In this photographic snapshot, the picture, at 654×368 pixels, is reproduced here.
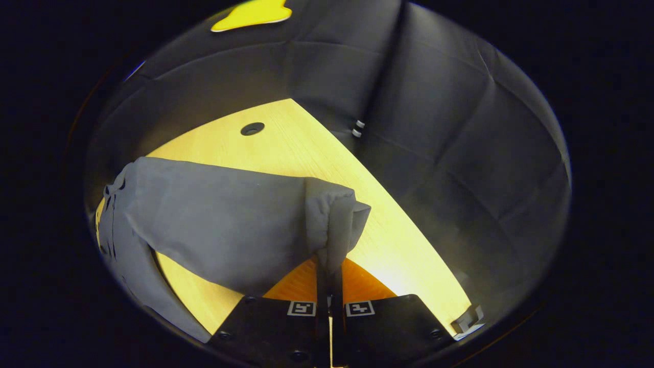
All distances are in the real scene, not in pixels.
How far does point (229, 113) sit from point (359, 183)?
408mm

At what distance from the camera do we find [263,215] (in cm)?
18.3

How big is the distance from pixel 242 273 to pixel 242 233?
0.178 ft

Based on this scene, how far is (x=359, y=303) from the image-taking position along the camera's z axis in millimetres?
66

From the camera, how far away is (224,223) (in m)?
0.171

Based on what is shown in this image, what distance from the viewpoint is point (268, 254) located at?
15.9cm

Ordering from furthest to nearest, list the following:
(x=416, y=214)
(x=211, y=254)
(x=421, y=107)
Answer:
(x=416, y=214), (x=421, y=107), (x=211, y=254)

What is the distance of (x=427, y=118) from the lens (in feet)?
1.149

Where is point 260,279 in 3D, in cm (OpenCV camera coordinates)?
(-7.3, 11.2, 14.1)

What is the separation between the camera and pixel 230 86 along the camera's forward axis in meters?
0.270

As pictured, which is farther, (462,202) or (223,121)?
(462,202)

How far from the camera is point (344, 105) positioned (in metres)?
0.452

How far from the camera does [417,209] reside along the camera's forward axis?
1.664 ft

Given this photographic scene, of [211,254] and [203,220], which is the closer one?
[211,254]

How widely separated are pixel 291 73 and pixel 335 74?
12.0 cm

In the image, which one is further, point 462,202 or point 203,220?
point 462,202

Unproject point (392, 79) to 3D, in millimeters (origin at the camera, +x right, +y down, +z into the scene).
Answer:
(180, -343, 334)

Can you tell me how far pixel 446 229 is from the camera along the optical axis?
46.4 cm

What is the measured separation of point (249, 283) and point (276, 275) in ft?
0.118

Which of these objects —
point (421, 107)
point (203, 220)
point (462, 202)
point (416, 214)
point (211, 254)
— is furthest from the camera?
point (416, 214)

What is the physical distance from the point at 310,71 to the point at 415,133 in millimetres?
350

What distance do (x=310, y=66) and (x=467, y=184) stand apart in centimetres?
59.6

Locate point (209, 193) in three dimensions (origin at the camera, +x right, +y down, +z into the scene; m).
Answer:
(-0.168, 0.009, 0.189)
